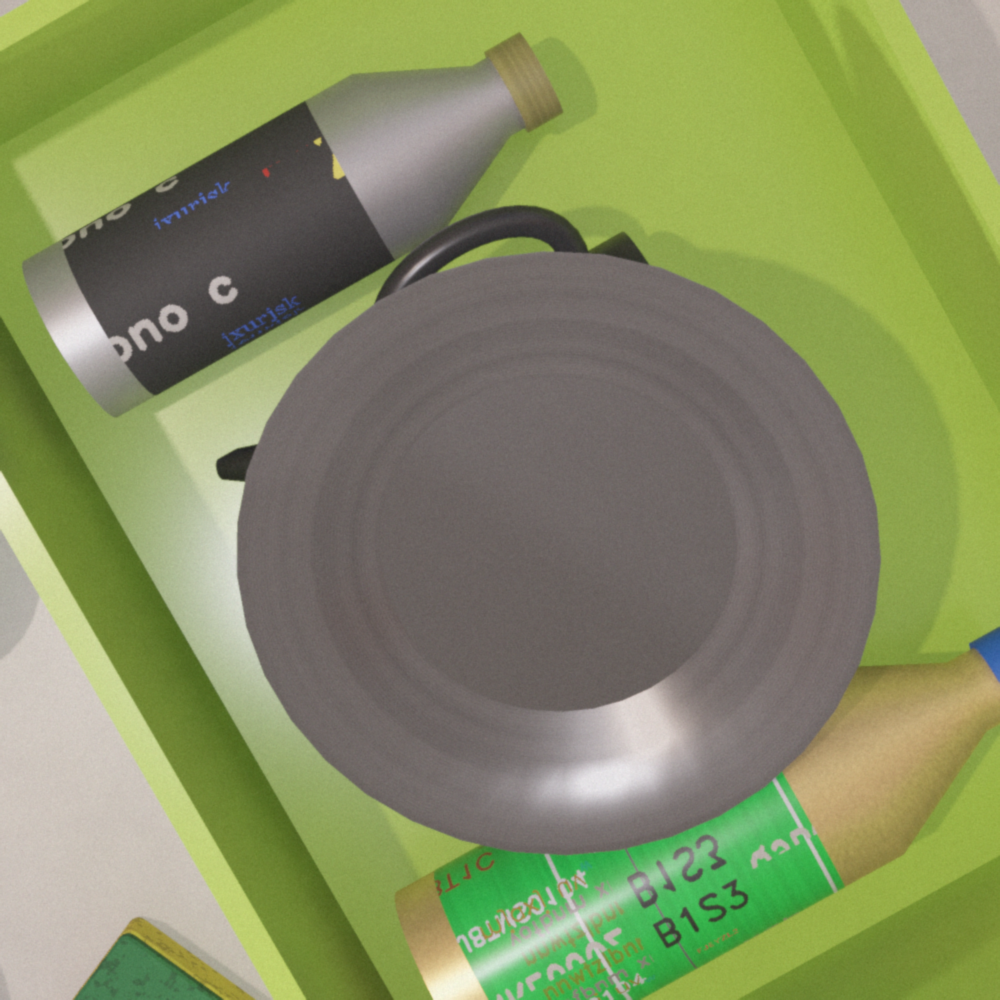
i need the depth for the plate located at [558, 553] 0.652 m
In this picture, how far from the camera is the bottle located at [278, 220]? 0.668 m
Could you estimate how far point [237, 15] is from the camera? 0.723 m
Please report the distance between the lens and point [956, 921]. 0.705 m
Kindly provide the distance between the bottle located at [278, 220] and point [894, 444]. 0.226 m
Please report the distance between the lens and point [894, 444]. 0.733 m
